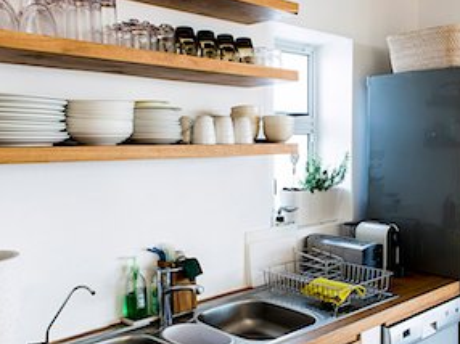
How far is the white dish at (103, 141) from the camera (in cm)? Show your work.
Endpoints: (73, 140), (127, 139)
Actual size ≈ 15.9 cm
Size in the image = √((127 - 73)² + (140 - 139)²) = 54 px
Focal length ≈ 540 px
Depth = focal length × actual size / size in the image = 540 × 15.9 / 54 = 159.0 cm
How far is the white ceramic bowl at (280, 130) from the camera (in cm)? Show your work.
Endpoints: (262, 128), (293, 128)
Actual size ≈ 12.0 cm
Size in the image = 293 - 262 = 31 px
Depth = focal length × actual size / size in the image = 540 × 12.0 / 31 = 209.0 cm
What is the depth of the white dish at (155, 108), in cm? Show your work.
Endpoints: (134, 106), (180, 108)
Actual size ≈ 14.8 cm
Size in the image = √((180 - 134)² + (108 - 106)²) = 46 px
Depth = focal length × actual size / size in the image = 540 × 14.8 / 46 = 173.7 cm
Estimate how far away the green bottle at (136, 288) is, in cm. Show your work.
Endpoints: (136, 257), (133, 321)
Actual size ≈ 22.7 cm
Size in the image = √((136 - 133)² + (321 - 257)²) = 64 px
Depth = focal length × actual size / size in the image = 540 × 22.7 / 64 = 191.5 cm
